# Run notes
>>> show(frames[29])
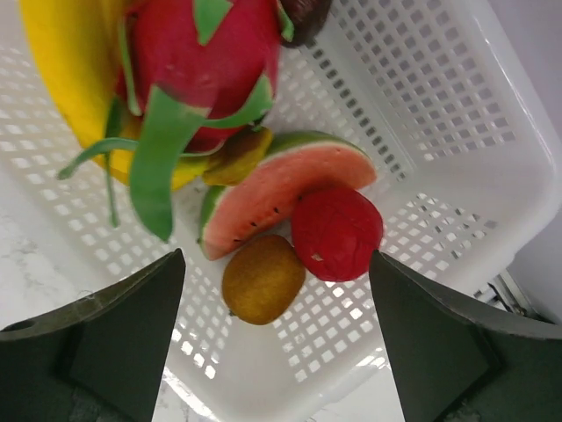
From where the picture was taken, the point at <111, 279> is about 7 inches away.
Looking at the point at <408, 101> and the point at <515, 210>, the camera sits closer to the point at <515, 210>.
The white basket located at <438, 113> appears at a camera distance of 10 inches.
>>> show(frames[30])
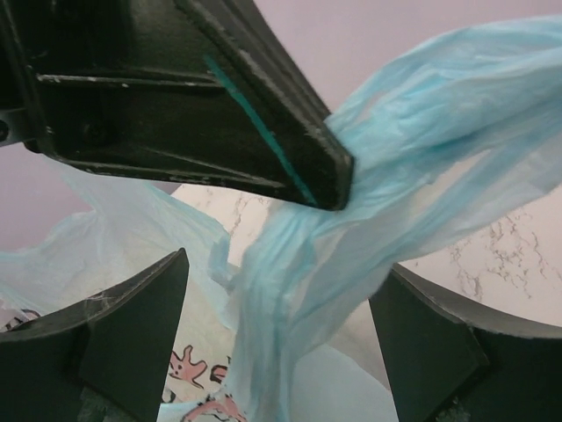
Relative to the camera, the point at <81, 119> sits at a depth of 4 inches.
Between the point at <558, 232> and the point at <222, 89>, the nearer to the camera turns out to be the point at <222, 89>.
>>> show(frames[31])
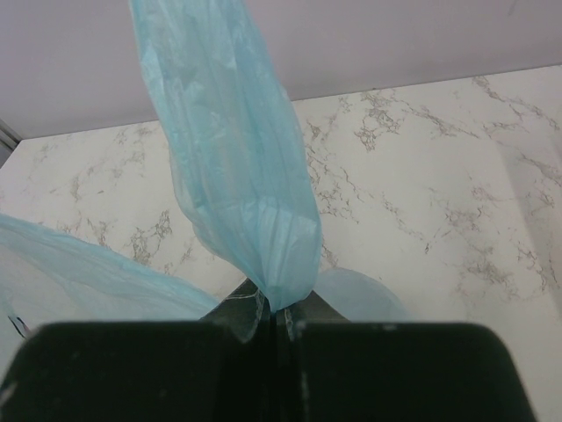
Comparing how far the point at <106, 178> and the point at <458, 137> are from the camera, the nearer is the point at <458, 137>.
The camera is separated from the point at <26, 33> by 22 inches.
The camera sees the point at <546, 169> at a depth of 16 inches.
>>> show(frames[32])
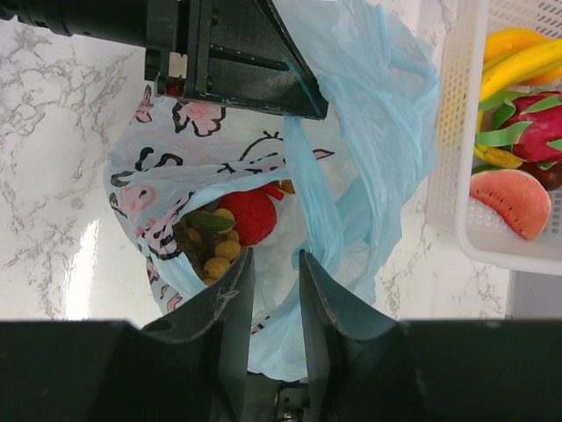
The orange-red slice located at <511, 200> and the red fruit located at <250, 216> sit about 15 inches from each other.
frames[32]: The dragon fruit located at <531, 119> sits 16 inches from the camera.
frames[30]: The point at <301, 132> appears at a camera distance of 3 inches.
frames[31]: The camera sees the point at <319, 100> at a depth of 23 inches.
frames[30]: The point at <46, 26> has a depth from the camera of 3 inches.
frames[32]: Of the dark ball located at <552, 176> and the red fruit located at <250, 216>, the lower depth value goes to the red fruit.
